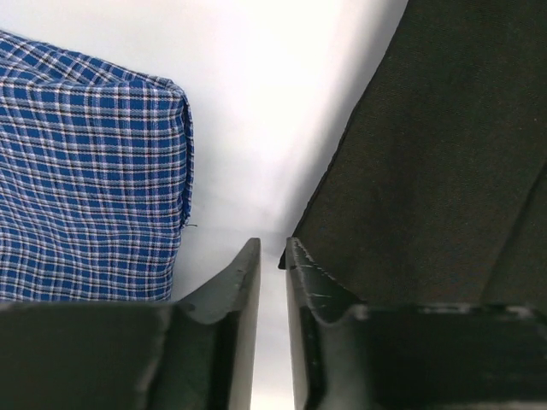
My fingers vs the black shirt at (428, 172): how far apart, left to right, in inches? 2.5in right.
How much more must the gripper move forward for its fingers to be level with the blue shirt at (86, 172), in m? ~0.011m.
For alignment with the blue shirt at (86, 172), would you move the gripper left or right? Left.
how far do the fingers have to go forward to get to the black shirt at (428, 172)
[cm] ~1.3cm.
